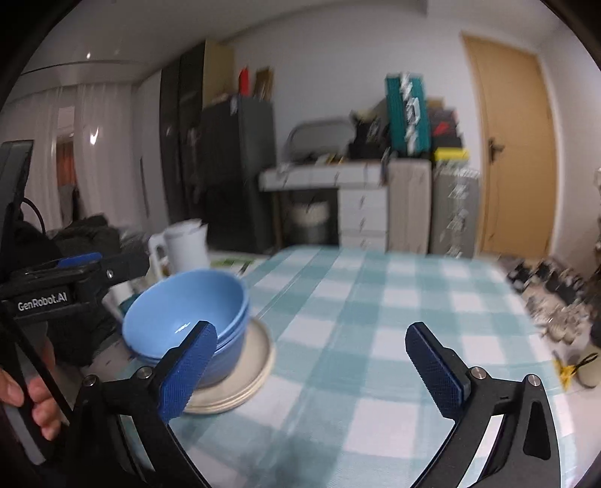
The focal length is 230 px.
pixel (428, 198) distance from viewpoint = 4 ft.
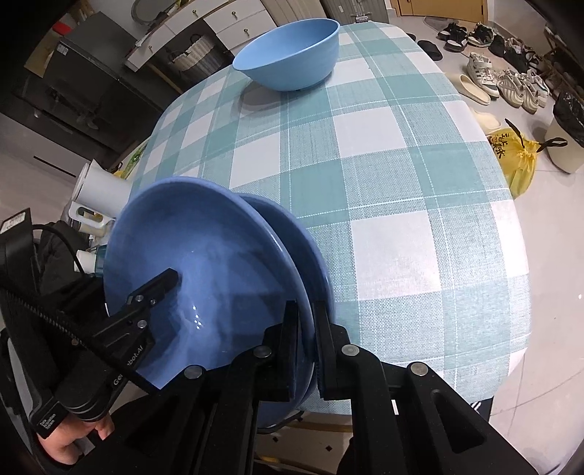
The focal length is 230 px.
pixel (135, 141) distance from viewpoint = 5 ft.
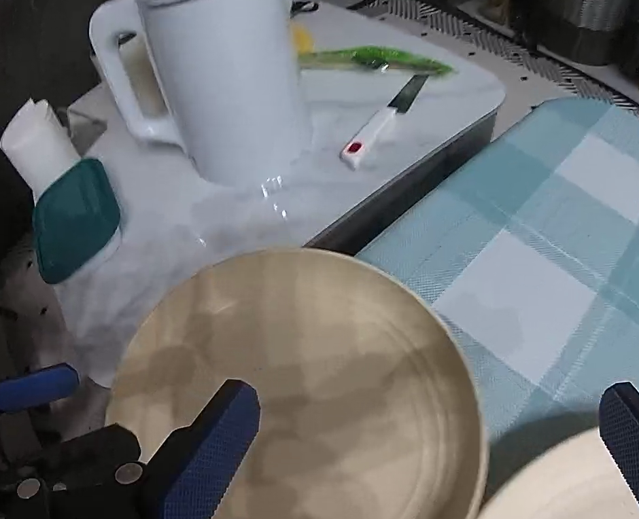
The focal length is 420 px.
pixel (93, 89) distance from viewpoint = 2 ft.
